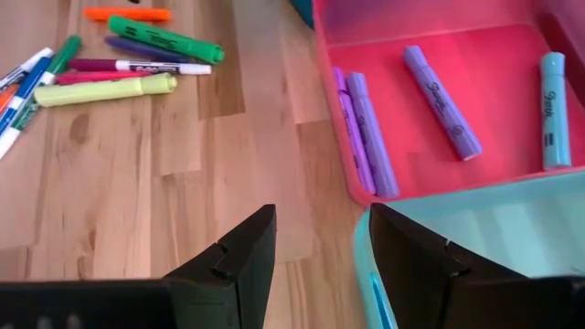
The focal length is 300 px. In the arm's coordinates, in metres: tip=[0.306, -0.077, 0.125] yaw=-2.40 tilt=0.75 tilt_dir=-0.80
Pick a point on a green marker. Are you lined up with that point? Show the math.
Green marker: pixel (131, 28)
Where the gripper would land if it went straight down: (316, 253)
Offset right in the image ≈ -0.181 m
Offset up in the image ≈ 0.209 m
Image right, in the arm's axes = (cos(yaw), sin(yaw)) = (cos(-2.40), sin(-2.40)) = (-0.737, -0.675)
Image up, in the arm's axes = (-sin(yaw), cos(yaw)) = (0.675, -0.737)
Move = offset right × image right + offset up × image up = -0.181 × (-0.737, -0.675) + 0.209 × (0.675, -0.737) = (0.274, -0.032) m
New position = tip + move = (0.306, -0.077) + (0.274, -0.032) = (0.580, -0.109) m
Distance to move = √(0.274² + (-0.032)²) = 0.276 m
Lined up (within 0.02 m)? 0.276 ≥ 0.02, so no
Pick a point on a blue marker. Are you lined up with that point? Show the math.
Blue marker: pixel (555, 123)
Where the gripper would land if it went straight down: (316, 253)
Offset right in the image ≈ 0.209 m
Offset up in the image ≈ 0.107 m
Image right, in the arm's axes = (cos(yaw), sin(yaw)) = (cos(-2.40), sin(-2.40)) = (-0.737, -0.675)
Image up, in the arm's axes = (-sin(yaw), cos(yaw)) = (0.675, -0.737)
Move = offset right × image right + offset up × image up = 0.209 × (-0.737, -0.675) + 0.107 × (0.675, -0.737) = (-0.082, -0.220) m
New position = tip + move = (0.306, -0.077) + (-0.082, -0.220) = (0.224, -0.297) m
Distance to move = √((-0.082)² + (-0.220)²) = 0.235 m
Lined up (within 0.02 m)? 0.235 ≥ 0.02, so no
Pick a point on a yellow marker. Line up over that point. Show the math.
Yellow marker: pixel (159, 83)
Where the gripper would land if it went straight down: (316, 253)
Offset right in the image ≈ -0.142 m
Offset up in the image ≈ 0.147 m
Image right, in the arm's axes = (cos(yaw), sin(yaw)) = (cos(-2.40), sin(-2.40)) = (-0.737, -0.675)
Image up, in the arm's axes = (-sin(yaw), cos(yaw)) = (0.675, -0.737)
Move = offset right × image right + offset up × image up = -0.142 × (-0.737, -0.675) + 0.147 × (0.675, -0.737) = (0.204, -0.012) m
New position = tip + move = (0.306, -0.077) + (0.204, -0.012) = (0.510, -0.089) m
Distance to move = √(0.204² + (-0.012)²) = 0.204 m
Lined up to begin with (within 0.02 m)? 0.204 ≥ 0.02, so no
